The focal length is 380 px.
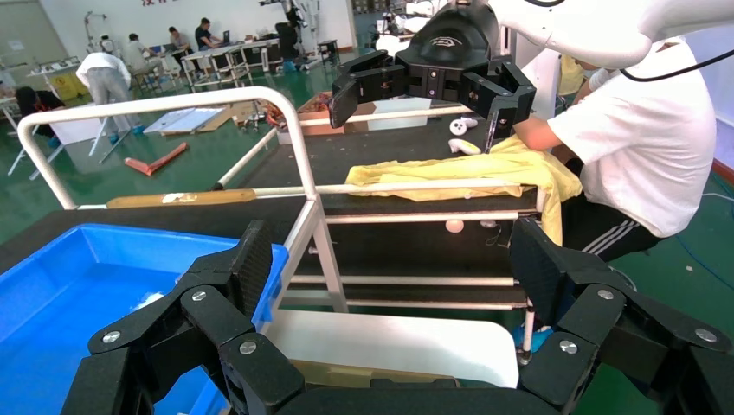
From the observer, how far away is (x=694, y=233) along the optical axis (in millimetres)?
1925

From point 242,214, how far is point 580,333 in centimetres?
78.6

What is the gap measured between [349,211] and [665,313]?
1.108 metres

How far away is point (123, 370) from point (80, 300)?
25.02 inches

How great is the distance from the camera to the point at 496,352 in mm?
705

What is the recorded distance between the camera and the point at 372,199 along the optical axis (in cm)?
123.6

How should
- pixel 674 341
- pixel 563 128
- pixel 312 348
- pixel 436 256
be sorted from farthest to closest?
pixel 436 256 → pixel 563 128 → pixel 312 348 → pixel 674 341

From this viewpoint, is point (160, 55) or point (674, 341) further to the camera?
point (160, 55)

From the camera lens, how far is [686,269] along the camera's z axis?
1706 mm

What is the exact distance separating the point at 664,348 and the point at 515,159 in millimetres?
1272

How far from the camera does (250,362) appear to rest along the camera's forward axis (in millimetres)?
82

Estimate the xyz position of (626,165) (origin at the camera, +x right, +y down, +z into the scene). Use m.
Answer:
(0.735, -0.133, 1.063)

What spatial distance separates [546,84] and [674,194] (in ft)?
4.574

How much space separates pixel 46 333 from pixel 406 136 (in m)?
1.585

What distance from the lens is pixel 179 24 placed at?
599.5cm

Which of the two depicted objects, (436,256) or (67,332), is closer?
(67,332)

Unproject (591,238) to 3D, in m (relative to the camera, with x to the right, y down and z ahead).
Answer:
(0.737, 0.086, 1.233)

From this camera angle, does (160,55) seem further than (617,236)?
Yes

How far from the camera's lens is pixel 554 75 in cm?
218.1

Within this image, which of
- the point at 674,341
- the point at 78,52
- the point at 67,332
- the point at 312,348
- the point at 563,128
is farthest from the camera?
the point at 78,52

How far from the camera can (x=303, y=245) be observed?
743 millimetres

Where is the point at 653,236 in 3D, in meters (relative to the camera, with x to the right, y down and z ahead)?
(0.887, 0.076, 1.158)

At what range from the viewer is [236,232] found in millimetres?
752
